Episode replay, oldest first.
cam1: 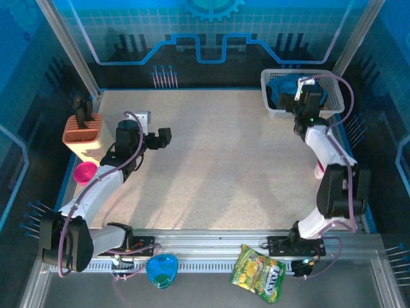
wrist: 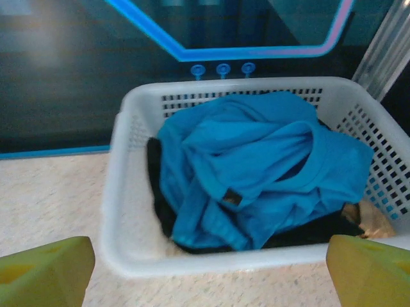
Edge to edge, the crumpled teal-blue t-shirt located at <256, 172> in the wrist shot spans 227 mm.
